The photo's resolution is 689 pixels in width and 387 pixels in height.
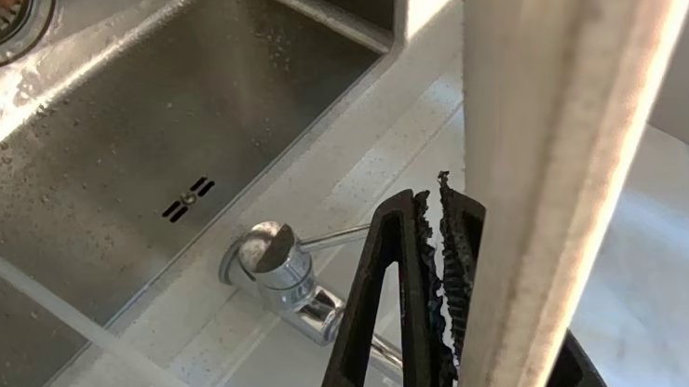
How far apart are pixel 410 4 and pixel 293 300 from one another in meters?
0.297

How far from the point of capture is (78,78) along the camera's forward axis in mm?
567

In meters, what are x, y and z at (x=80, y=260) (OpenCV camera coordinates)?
(-0.206, 0.053, 0.480)

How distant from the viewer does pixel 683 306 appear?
55.9 centimetres

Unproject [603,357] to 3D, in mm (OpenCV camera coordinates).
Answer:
(239, 151, 530)

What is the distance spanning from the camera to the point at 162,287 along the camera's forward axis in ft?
1.542

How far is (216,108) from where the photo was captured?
0.562m

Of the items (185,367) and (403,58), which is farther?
(403,58)

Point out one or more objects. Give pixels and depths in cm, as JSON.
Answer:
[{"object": "sink", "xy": [63, 203], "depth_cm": 50.6}]

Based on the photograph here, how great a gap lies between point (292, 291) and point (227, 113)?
0.612 ft

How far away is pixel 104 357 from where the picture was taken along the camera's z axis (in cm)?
44.5

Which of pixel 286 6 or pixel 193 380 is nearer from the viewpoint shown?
pixel 193 380

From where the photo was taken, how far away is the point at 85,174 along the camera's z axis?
0.521 metres

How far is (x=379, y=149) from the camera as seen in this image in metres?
0.656

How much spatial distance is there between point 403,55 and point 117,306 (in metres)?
0.358

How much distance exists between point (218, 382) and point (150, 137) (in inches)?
8.80

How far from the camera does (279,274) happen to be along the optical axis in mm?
451

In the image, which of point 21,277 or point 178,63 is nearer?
point 21,277
